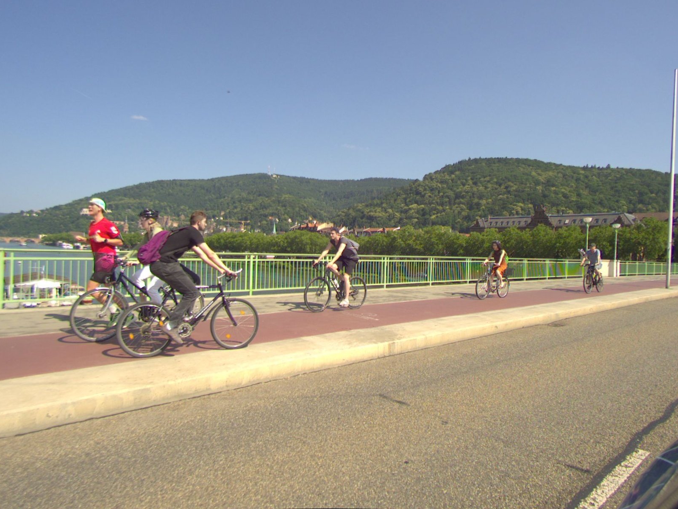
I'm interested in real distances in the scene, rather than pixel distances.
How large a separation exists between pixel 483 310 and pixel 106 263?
7727 millimetres

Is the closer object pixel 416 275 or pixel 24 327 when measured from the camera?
pixel 24 327

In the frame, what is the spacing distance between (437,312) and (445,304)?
5.10 feet

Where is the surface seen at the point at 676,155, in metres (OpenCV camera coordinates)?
(15.60, -4.41, 19.70)

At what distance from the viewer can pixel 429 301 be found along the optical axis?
35.4ft

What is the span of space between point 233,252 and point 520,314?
6.77 m

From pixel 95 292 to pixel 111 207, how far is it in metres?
1.44

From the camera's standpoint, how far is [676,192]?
19733 millimetres

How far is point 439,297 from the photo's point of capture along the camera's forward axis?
11913 mm

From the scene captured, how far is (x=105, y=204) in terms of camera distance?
6157 mm

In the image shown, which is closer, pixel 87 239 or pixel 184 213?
pixel 184 213

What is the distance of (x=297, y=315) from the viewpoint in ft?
26.0

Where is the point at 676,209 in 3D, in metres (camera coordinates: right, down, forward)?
(15.63, -2.02, 19.74)

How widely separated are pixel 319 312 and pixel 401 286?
22.1 feet

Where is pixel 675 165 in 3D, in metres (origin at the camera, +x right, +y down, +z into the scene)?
(15.60, -3.97, 19.74)

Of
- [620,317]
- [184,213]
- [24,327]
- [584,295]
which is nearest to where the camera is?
[184,213]

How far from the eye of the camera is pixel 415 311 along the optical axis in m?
8.93

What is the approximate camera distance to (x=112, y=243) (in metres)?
6.11

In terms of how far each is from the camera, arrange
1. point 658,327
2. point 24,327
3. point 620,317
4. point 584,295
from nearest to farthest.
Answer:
point 24,327 → point 658,327 → point 620,317 → point 584,295

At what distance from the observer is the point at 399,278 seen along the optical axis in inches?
564

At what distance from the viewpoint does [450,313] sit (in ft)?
29.4

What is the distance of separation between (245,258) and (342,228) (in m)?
3.00
